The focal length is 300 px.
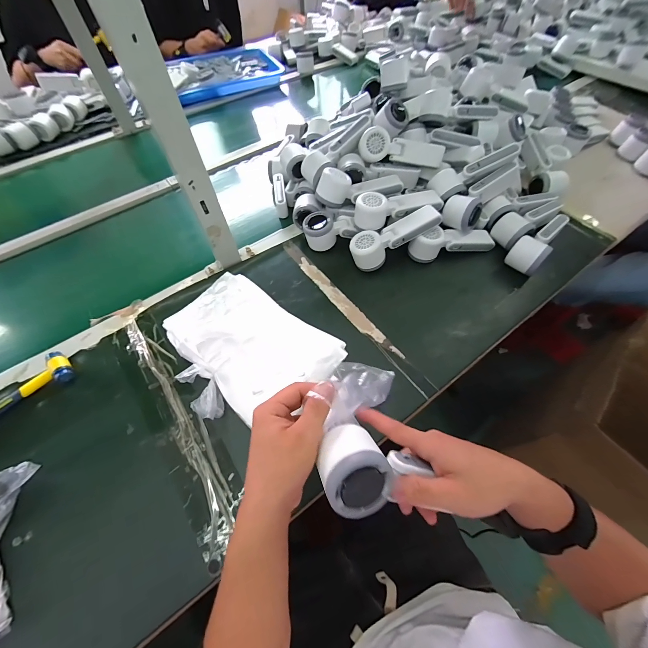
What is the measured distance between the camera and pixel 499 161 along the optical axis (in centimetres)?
55.1

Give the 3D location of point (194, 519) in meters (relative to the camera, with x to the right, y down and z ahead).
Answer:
(-0.161, 0.242, 0.367)

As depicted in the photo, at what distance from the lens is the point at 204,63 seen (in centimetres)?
106.9

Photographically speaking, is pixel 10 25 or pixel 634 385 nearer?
pixel 634 385

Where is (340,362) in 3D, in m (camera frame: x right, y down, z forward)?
(0.024, 0.055, 0.423)

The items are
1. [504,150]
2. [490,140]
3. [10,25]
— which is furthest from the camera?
[10,25]

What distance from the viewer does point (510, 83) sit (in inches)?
28.74

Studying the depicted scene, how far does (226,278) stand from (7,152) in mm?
877

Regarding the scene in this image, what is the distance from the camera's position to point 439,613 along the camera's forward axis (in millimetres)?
401

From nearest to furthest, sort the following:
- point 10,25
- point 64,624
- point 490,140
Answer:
1. point 64,624
2. point 490,140
3. point 10,25

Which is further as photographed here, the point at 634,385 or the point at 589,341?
the point at 589,341

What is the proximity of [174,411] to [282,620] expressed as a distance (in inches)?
11.19

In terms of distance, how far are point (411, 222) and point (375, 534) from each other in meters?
0.536

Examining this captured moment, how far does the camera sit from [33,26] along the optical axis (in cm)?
99.3

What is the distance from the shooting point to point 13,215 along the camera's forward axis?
4.919 ft

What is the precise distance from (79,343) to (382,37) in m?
1.388

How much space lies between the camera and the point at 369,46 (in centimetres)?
112.6

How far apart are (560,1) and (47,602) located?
198.5 cm

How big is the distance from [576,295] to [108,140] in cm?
146.5

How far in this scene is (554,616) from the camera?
1.426ft

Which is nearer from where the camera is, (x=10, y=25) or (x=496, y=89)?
(x=496, y=89)

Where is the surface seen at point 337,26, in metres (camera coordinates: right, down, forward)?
(0.052, -1.141, 1.133)

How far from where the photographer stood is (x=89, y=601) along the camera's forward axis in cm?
35.7
